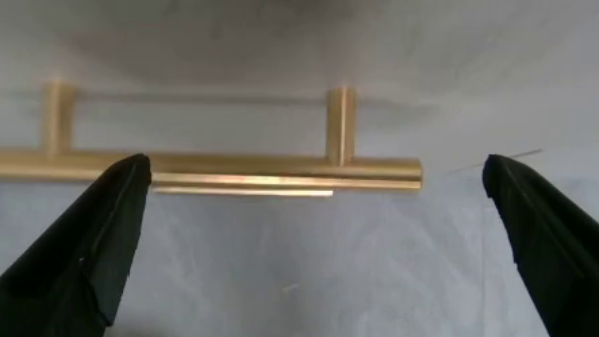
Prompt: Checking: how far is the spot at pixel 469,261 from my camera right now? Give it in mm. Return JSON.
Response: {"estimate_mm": 578}

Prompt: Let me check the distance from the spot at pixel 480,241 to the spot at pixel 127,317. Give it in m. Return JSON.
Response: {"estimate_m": 0.464}

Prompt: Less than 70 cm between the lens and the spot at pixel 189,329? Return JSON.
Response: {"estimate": true}

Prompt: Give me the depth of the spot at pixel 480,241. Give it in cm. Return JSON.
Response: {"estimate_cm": 58.1}

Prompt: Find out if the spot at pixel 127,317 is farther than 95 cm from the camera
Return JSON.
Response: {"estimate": false}

